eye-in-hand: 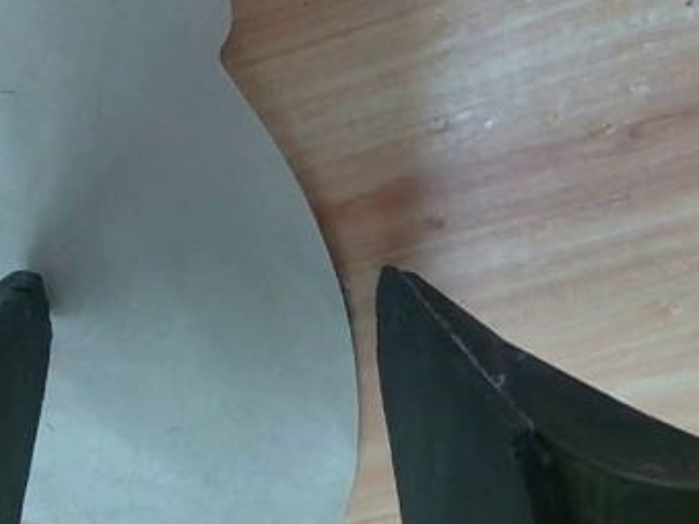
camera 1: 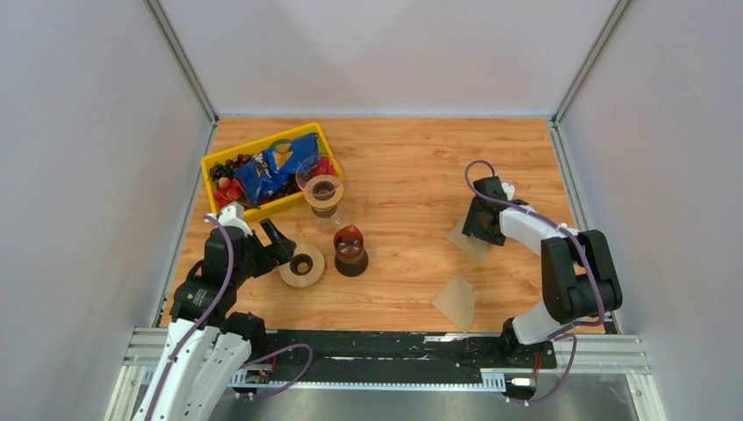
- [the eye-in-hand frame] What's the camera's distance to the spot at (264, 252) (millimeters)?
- Roughly 147 mm.
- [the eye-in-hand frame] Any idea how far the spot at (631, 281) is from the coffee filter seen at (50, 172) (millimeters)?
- Roughly 99 mm.
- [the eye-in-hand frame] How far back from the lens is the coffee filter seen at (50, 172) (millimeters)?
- Roughly 135 mm.
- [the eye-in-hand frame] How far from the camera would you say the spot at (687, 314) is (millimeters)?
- Roughly 164 mm.
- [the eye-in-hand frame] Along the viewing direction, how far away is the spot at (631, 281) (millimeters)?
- Roughly 159 mm.
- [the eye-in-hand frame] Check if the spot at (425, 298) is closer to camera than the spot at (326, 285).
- Yep.
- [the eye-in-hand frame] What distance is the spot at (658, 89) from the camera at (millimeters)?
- Roughly 143 mm.
